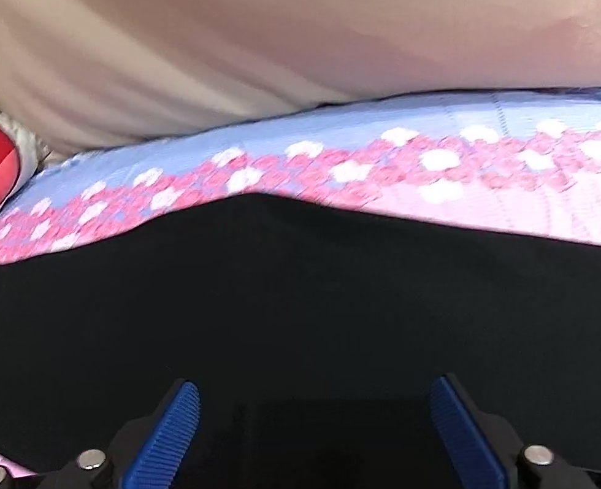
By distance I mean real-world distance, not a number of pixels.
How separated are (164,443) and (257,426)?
85mm

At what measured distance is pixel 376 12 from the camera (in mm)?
297

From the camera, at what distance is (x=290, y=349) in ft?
0.623

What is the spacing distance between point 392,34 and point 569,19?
0.650 feet

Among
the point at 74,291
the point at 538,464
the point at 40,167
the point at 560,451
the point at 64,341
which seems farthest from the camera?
the point at 40,167

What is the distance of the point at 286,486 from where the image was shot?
0.138 meters

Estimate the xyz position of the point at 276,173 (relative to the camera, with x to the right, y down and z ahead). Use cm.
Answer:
(-2.3, -6.8, 35.5)

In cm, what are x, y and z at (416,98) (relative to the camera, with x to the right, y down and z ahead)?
(13.8, -17.9, 41.7)

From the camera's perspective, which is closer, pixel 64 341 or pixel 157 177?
pixel 64 341

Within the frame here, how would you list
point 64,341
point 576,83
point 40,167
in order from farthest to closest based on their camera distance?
point 40,167 → point 576,83 → point 64,341

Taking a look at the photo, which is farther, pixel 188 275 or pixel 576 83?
pixel 576 83

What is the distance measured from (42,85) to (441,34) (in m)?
0.491

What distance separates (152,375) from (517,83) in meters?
0.473

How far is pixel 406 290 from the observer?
0.204 m

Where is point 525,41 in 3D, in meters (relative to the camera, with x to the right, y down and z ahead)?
(0.231, -0.220, 0.302)

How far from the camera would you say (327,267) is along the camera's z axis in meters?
0.228

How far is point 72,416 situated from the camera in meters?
0.178

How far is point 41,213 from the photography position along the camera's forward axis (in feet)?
1.371

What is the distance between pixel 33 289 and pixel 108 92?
0.267 metres

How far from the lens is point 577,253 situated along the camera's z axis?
19.7 cm

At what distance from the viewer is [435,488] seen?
125mm

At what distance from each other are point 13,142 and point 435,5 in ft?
1.945

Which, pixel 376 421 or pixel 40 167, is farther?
pixel 40 167
